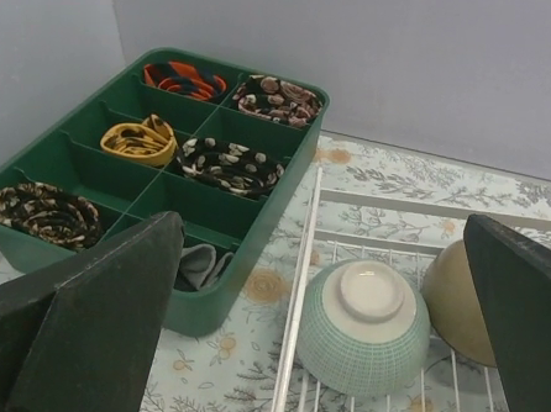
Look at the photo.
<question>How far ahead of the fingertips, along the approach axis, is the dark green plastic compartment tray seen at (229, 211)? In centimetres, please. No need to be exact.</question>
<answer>Approximately 18 centimetres</answer>
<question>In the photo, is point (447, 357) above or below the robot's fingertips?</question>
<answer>Below</answer>
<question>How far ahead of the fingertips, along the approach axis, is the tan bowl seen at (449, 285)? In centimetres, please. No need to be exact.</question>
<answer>Approximately 9 centimetres</answer>
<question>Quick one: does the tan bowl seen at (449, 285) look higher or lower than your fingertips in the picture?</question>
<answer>Lower</answer>
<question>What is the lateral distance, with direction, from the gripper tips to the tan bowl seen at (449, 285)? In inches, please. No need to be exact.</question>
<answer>Right 4 inches</answer>
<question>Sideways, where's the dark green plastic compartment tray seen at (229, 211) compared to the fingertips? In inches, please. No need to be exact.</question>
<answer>Left 4 inches</answer>
